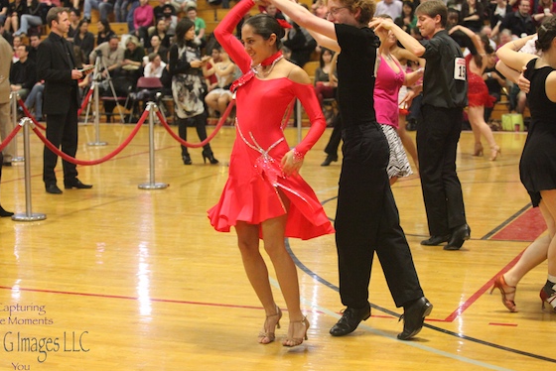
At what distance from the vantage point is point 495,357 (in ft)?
15.6

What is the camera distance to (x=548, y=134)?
5301 mm

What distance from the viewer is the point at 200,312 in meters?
5.62

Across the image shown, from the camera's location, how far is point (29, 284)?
631 cm

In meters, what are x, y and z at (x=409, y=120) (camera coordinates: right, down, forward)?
(2.26, -1.12, 15.66)

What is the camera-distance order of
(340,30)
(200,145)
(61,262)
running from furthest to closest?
1. (200,145)
2. (61,262)
3. (340,30)

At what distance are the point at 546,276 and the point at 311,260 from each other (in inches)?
68.1

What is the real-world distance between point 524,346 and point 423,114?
8.89 feet

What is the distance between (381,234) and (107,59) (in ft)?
46.7

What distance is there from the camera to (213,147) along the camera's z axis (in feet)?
45.6

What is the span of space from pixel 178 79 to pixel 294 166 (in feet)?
24.4

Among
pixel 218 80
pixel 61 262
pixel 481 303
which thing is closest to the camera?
pixel 481 303

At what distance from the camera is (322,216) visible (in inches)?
189

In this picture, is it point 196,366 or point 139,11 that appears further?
point 139,11

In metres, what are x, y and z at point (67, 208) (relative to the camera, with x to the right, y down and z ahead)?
(-2.14, 0.24, 9.19)

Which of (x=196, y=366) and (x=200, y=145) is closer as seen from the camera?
(x=196, y=366)

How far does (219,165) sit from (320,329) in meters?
6.96

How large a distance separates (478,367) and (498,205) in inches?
184

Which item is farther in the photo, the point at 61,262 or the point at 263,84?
the point at 61,262

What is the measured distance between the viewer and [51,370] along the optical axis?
4597mm

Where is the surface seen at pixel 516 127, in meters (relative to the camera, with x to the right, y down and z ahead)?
(3.96, -0.96, 15.12)

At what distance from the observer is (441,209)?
7243 millimetres

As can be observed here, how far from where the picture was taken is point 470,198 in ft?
30.9
